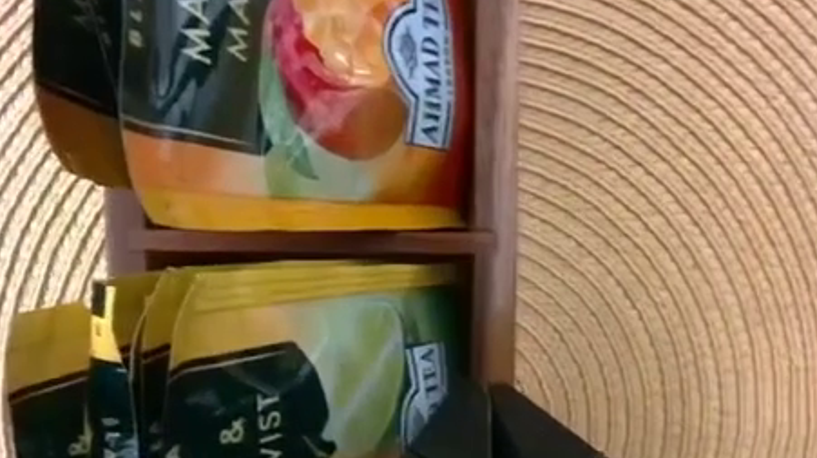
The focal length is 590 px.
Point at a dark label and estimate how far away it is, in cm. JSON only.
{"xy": [247, 413], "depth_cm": 8.6}
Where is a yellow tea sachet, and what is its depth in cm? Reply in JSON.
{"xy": [46, 361], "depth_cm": 7.9}
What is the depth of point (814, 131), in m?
0.159
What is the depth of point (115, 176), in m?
0.078
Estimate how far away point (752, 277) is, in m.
0.163
